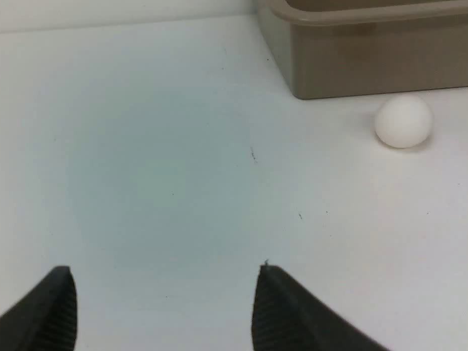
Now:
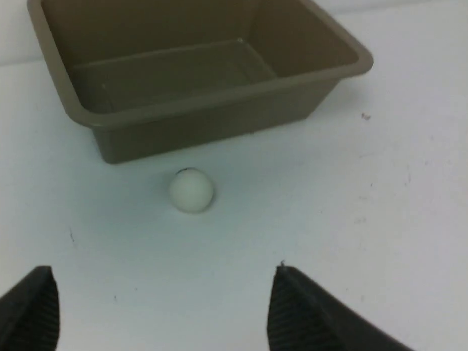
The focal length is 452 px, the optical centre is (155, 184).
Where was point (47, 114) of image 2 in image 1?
[231, 58]
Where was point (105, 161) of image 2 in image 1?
[294, 95]
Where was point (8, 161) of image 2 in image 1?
[189, 88]
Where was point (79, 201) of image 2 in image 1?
[259, 125]
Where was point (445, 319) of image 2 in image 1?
out of view
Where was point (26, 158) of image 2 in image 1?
[207, 88]
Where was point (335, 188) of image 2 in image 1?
out of view
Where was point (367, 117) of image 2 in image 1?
out of view
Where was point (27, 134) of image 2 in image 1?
[209, 70]
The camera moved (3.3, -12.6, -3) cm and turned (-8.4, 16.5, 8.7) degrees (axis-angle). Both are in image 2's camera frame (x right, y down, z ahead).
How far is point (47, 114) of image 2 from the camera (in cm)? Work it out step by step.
In image 1: (231, 58)
Lens distortion: small
With the camera's turn undone = (231, 58) rotated by (8.4, -16.5, -8.7) degrees = (74, -18)
Disparity in y = -18 - 114 = -132 px
Pixels from centre = -18 - 184 = -202 px
Depth = (focal length × move down - pixels from centre × move ahead) / disparity = (452 × (-12.6) - (-202) × (-3)) / (-132) = (-5695.2 - 606) / (-132) = -6301.2 / (-132) = 47.7 cm
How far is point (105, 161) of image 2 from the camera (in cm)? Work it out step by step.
In image 1: (294, 95)
Lens distortion: small
With the camera's turn undone = (294, 95) rotated by (8.4, -16.5, -8.7) degrees = (143, 18)
Disparity in y = 18 - 161 = -143 px
Pixels from centre = 18 - 184 = -166 px
Depth = (focal length × move down - pixels from centre × move ahead) / disparity = (452 × (-12.6) - (-166) × (-3)) / (-143) = (-5695.2 - 498) / (-143) = -6193.2 / (-143) = 43.3 cm
